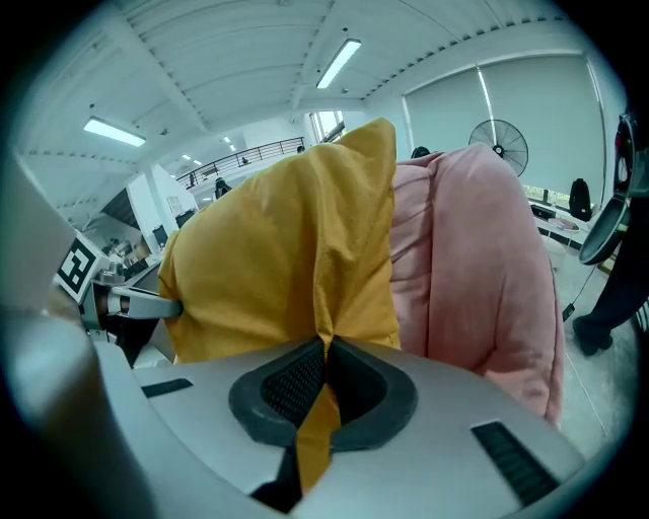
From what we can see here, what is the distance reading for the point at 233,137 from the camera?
5900mm

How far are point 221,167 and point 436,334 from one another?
959.9 centimetres

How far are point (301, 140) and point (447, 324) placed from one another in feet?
30.821

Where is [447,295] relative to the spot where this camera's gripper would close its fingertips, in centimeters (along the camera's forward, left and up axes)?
(7.5, -17.9, 0.3)

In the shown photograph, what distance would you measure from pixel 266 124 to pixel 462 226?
9.775 metres

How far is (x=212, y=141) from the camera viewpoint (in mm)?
5540

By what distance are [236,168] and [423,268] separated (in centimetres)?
912.0

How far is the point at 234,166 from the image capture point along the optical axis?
6.427 metres

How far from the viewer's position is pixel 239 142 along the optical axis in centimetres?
616.5

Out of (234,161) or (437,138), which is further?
(234,161)

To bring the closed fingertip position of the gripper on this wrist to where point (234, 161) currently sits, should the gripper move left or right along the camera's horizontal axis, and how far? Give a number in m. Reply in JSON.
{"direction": "left", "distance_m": 4.696}

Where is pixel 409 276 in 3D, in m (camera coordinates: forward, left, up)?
(0.236, -0.138, -0.026)

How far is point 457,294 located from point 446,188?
0.161m

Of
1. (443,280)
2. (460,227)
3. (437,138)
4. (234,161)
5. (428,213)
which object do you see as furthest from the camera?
(234,161)

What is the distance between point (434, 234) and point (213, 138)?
1010.4 cm

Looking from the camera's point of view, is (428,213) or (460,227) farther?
(428,213)

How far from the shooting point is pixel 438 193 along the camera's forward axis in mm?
203

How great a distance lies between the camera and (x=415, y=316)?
0.225 meters

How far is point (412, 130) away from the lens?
243.5cm

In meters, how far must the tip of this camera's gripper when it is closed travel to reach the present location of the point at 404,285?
0.191

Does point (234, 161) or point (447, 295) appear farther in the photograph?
point (234, 161)

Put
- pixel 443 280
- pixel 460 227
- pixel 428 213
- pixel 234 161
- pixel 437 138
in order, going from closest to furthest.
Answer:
1. pixel 460 227
2. pixel 443 280
3. pixel 428 213
4. pixel 437 138
5. pixel 234 161

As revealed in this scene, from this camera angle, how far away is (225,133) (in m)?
5.617

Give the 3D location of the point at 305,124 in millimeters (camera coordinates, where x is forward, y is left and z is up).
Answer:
(6181, 1052, 6914)

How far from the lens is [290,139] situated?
6673 mm

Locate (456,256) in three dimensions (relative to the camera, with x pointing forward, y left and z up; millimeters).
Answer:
(172, -178, 5)
